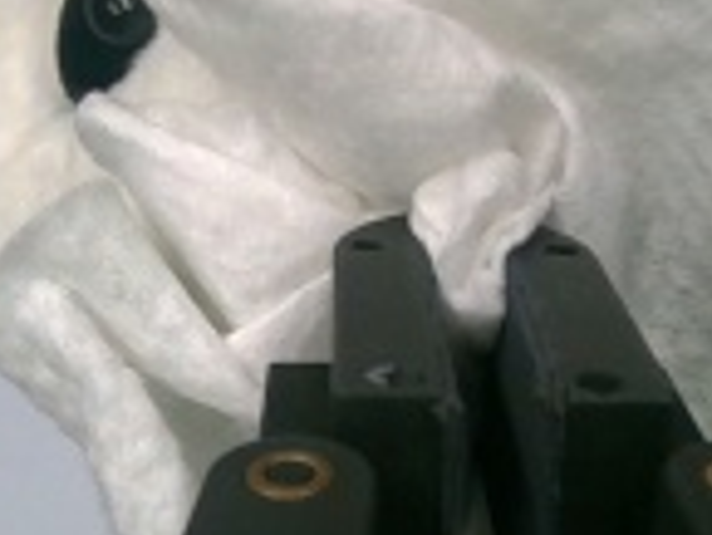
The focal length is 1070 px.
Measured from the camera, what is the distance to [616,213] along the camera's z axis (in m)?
0.110

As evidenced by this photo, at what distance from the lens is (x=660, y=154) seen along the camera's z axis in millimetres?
112

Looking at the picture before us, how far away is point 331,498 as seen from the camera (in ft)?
0.221

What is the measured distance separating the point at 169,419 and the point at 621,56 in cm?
6.0

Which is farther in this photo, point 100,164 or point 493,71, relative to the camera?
point 100,164

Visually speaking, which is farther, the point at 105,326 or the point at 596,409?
the point at 105,326

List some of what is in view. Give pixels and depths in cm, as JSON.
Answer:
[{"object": "white wipe", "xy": [365, 7], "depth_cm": 10.0}]

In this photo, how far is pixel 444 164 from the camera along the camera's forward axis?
0.109 m

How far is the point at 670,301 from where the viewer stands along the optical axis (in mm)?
111

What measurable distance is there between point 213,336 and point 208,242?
1.1 cm

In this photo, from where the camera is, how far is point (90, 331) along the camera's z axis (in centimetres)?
11.4

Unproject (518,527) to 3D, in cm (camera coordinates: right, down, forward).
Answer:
(1.2, 2.0, 8.4)

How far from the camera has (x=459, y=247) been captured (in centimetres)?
10.1

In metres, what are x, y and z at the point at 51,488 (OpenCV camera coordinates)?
(-0.069, 0.050, 0.242)

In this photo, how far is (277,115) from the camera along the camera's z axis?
114 mm

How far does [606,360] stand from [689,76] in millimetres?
43

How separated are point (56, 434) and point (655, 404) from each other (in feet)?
0.648

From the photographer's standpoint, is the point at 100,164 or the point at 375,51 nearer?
the point at 375,51
